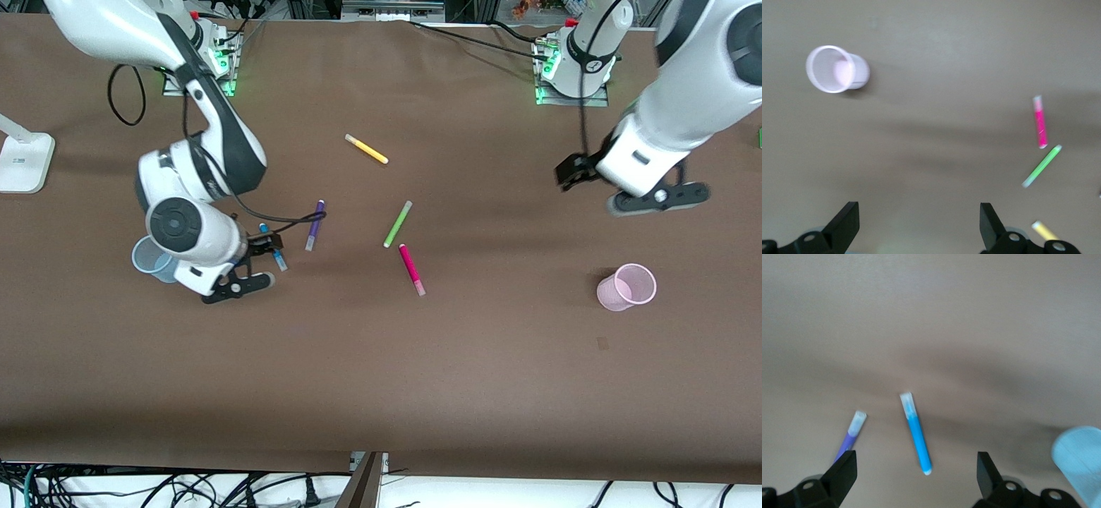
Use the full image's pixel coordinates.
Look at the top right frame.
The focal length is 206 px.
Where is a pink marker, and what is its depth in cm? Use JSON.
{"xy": [1039, 127], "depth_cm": 50.7}
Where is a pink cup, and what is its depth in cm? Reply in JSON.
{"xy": [835, 68], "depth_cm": 48.4}
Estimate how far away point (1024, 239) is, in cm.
10.3
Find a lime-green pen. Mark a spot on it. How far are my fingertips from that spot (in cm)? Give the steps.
Where the fingertips would meet: pixel (920, 206), depth ~ 16.4 cm
Lime-green pen: pixel (1042, 166), depth ~ 52.3 cm
Forward = object depth - fingertip depth = 52.3 - 16.4 = 35.9 cm
Right of the fingertips ~ 28.9 cm
Down from the fingertips ~ 3.3 cm
Straight-line distance = sqrt(forward**2 + right**2 + down**2) = sqrt(35.9**2 + 28.9**2 + 3.3**2) = 46.2 cm
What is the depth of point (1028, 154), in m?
0.528
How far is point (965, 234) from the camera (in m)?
0.589
